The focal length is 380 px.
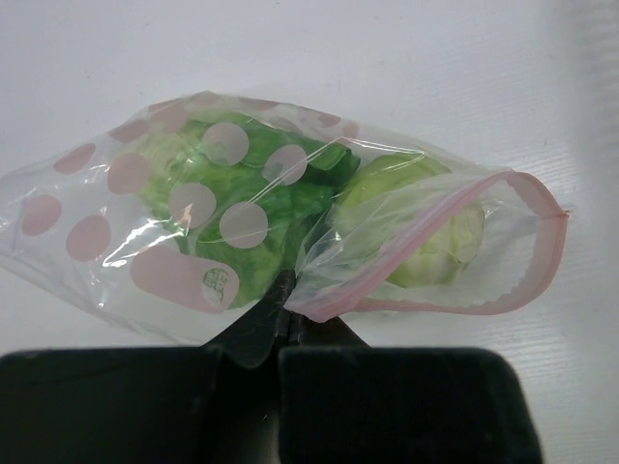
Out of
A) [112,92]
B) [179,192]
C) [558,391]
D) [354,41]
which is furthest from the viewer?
[112,92]

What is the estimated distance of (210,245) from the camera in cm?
22.7

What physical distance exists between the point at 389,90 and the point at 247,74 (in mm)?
122

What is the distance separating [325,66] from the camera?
0.314 meters

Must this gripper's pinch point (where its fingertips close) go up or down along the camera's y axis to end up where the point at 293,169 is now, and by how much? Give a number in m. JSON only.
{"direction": "up", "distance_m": 0.056}

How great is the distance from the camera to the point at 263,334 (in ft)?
0.278

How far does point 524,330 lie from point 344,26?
27.8 centimetres

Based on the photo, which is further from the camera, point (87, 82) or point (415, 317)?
point (87, 82)

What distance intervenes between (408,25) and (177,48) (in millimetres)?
203

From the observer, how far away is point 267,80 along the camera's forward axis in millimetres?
322

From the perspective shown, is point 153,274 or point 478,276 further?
point 478,276

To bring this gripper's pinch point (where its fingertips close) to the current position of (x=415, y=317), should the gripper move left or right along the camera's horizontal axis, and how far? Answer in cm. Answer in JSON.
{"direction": "right", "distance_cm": 8.5}

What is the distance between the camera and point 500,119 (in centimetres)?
28.7

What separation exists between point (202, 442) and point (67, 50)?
1.447ft

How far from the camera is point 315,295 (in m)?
0.114

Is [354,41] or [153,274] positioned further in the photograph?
[354,41]

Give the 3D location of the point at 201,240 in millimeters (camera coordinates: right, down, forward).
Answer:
(-66, 2, 227)

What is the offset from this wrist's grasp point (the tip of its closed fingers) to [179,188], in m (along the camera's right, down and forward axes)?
(-0.075, -0.046, 0.079)

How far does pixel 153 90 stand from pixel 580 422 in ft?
1.421

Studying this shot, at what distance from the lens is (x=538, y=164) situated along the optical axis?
0.280 m

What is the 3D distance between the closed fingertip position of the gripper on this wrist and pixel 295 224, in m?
0.074

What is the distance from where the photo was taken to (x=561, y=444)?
0.876ft

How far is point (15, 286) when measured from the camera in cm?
35.2

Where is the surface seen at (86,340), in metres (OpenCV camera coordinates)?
(-0.203, 0.093, 0.337)

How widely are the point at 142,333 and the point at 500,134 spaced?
33.2 centimetres

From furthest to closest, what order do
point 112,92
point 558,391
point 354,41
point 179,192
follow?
point 112,92 → point 354,41 → point 558,391 → point 179,192

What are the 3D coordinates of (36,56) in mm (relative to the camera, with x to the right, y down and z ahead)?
(-268, -176, 364)
